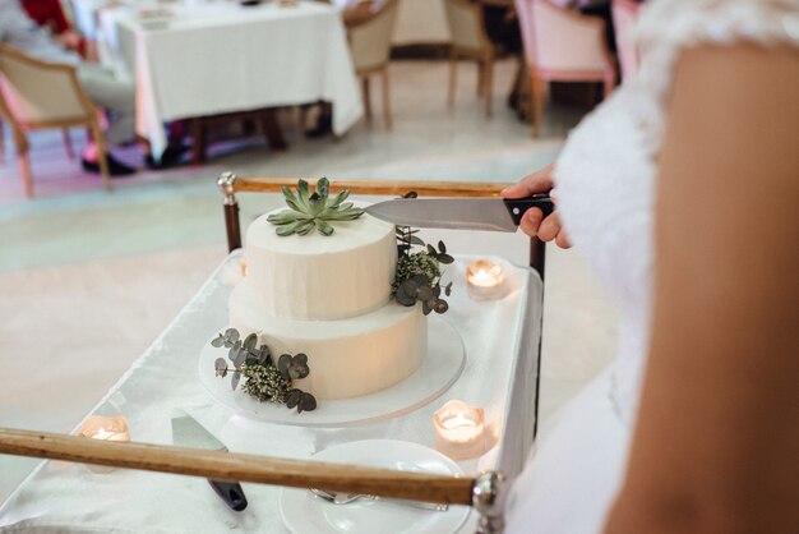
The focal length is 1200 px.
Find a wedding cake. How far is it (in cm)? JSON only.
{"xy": [329, 304], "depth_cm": 155.6}
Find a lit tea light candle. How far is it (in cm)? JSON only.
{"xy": [460, 429], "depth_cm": 145.2}
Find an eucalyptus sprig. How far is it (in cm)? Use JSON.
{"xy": [263, 371], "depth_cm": 153.5}
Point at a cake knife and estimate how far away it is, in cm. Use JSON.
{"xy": [460, 212], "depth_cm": 157.4}
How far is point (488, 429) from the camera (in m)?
1.483
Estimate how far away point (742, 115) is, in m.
0.919
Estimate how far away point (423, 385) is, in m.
1.586
